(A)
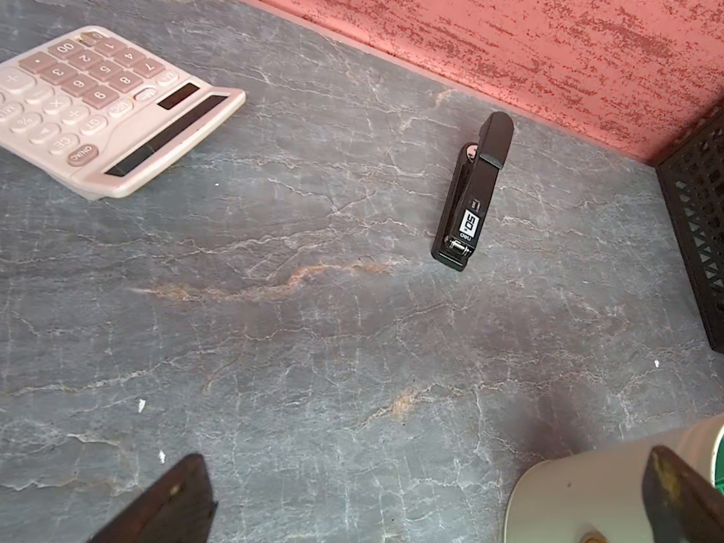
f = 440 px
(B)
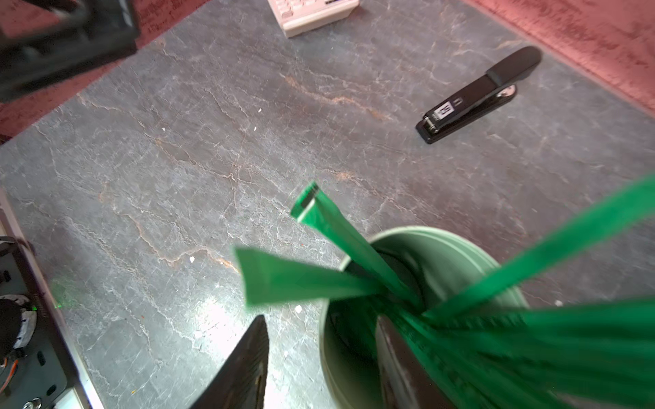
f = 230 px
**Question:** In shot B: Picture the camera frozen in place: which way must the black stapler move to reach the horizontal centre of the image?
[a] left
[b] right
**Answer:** a

